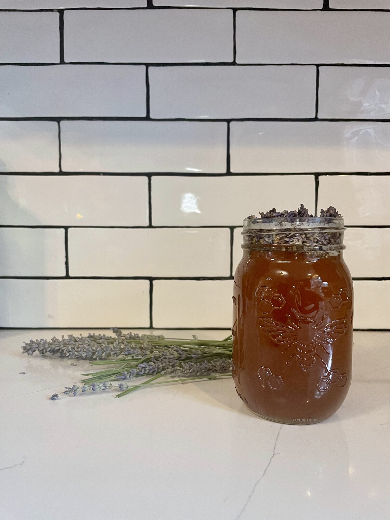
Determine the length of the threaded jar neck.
Approximately 6.9 centimetres.
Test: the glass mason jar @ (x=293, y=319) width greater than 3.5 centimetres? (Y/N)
Y.
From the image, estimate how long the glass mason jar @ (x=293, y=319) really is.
Approximately 14.0 centimetres.
